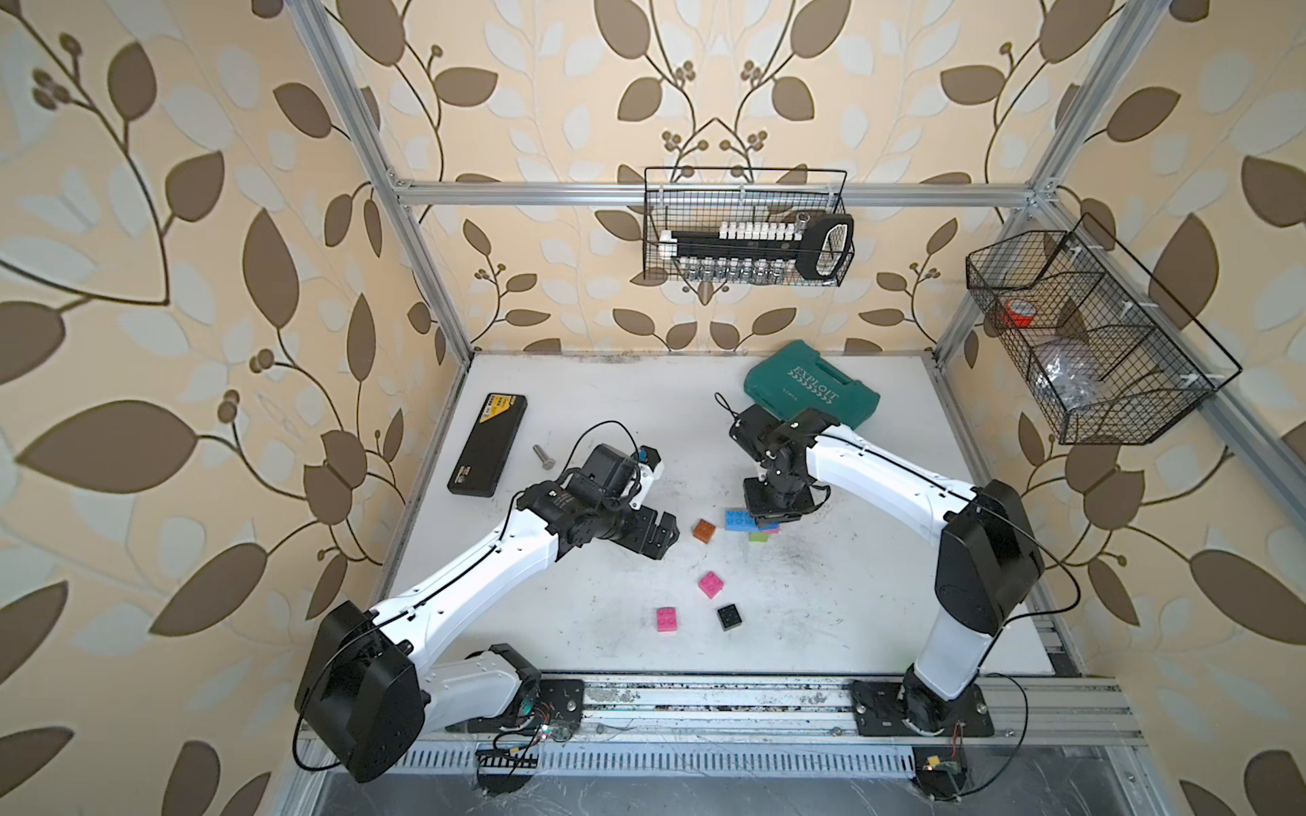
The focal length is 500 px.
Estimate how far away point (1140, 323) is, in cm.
69.9
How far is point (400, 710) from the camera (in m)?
0.410
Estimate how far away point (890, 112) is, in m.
0.838
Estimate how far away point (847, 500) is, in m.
0.981
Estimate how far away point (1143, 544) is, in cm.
73.3
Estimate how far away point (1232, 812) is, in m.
0.616
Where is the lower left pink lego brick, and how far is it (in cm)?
(668, 618), 82.5 cm
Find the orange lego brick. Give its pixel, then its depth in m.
(703, 530), 0.930 m
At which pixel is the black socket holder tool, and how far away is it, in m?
(820, 246), 0.849 m
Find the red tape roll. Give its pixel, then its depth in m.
(1019, 313), 0.816 m
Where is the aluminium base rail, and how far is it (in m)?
(616, 704), 0.765 m
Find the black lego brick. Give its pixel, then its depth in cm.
(728, 615), 82.8 cm
